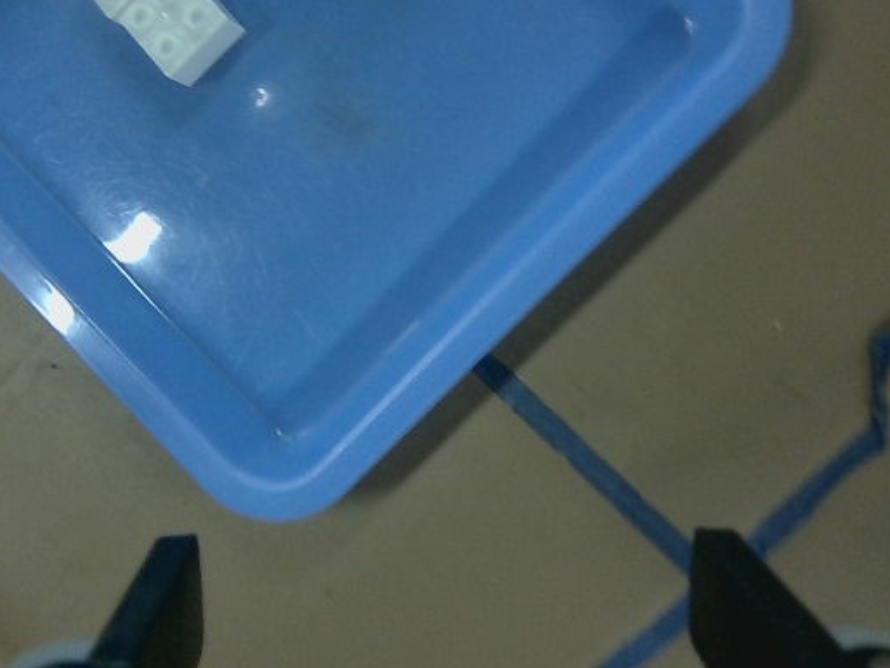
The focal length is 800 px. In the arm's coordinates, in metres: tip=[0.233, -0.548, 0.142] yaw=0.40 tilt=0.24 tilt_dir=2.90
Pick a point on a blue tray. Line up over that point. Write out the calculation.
Blue tray: at (500, 33)
Spot straight below the gripper: (489, 431)
Gap right in the picture ≈ 0.007 m
Gap up in the picture ≈ 0.148 m
Picture right, in the arm's axes = (cos(yaw), sin(yaw)) = (cos(0.40), sin(0.40)) = (0.921, 0.389)
Picture up, in the arm's axes = (-sin(yaw), cos(yaw)) = (-0.389, 0.921)
Move = gap right × picture right + gap up × picture up = 0.007 × (0.921, 0.389) + 0.148 × (-0.389, 0.921) = (-0.051, 0.139) m
Goal = tip + move = (0.233, -0.548) + (-0.051, 0.139) = (0.182, -0.409) m
Distance to move = √((-0.051)² + 0.139²) = 0.148 m
Lined up before moving (within 0.02 m)? 0.148 ≥ 0.02, so no
